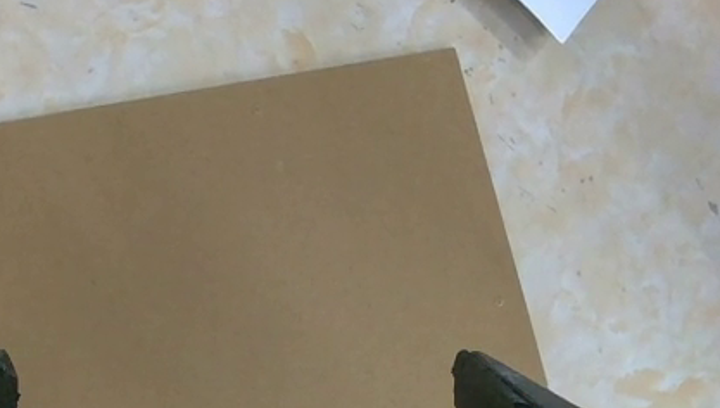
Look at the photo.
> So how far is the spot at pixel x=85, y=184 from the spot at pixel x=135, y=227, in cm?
approx. 2.9 centimeters
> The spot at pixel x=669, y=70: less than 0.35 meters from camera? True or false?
false
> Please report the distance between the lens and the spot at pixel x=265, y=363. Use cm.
approx. 32.4 centimeters
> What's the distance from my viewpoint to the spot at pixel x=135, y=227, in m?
approx. 0.315 meters
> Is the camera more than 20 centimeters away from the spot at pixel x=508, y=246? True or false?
true
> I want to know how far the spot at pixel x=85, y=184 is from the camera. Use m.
approx. 0.311 meters
